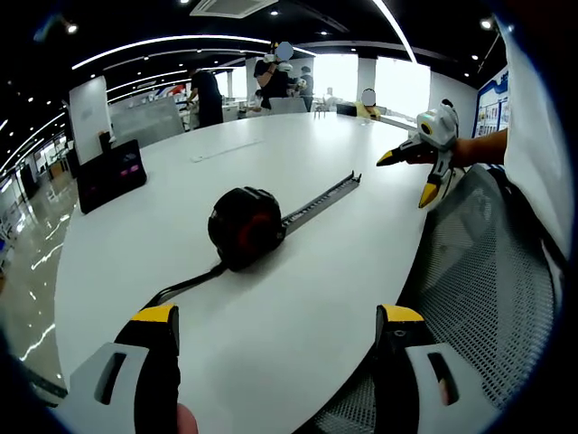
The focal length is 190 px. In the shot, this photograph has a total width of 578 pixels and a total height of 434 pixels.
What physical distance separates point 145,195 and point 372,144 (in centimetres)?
86.6

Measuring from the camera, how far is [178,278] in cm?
20.4

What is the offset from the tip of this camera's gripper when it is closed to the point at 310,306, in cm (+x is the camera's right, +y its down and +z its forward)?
(2.4, 3.2, 6.9)

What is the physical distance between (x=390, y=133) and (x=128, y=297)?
1521mm

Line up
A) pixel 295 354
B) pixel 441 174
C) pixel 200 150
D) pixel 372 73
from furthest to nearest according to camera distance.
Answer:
pixel 372 73 > pixel 200 150 > pixel 441 174 > pixel 295 354

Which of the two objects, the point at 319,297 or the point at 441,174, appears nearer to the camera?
the point at 319,297

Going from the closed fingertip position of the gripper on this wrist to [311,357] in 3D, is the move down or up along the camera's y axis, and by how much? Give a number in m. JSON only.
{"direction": "down", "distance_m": 0.068}

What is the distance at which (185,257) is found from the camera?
0.23 meters

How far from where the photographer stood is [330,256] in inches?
9.48

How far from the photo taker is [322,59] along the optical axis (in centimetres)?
447.0

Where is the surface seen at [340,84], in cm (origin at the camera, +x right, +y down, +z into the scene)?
(174.1, -420.0, 468.1)

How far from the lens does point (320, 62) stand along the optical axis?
15.085ft

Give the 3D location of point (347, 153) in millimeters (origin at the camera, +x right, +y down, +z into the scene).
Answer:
(213, -224, 595)

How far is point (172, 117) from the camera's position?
37.44 inches

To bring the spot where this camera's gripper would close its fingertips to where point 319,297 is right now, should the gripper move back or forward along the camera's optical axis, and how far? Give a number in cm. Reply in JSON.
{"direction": "forward", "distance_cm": 7.8}

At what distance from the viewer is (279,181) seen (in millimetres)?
408

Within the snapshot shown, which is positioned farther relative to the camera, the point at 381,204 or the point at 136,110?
the point at 136,110

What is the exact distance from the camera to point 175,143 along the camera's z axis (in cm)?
76.9

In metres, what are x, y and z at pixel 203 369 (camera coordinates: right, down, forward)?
(-0.074, 0.138, 0.124)

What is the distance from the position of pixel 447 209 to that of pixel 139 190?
2.350 ft

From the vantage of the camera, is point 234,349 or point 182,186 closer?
point 234,349

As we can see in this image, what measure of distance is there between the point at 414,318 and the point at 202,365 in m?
0.18

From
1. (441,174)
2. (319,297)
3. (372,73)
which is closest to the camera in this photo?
(319,297)

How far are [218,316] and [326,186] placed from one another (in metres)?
0.32

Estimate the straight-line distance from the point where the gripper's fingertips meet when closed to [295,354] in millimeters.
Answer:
72

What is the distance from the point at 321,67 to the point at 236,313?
6.88 meters

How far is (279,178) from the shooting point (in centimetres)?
41.7
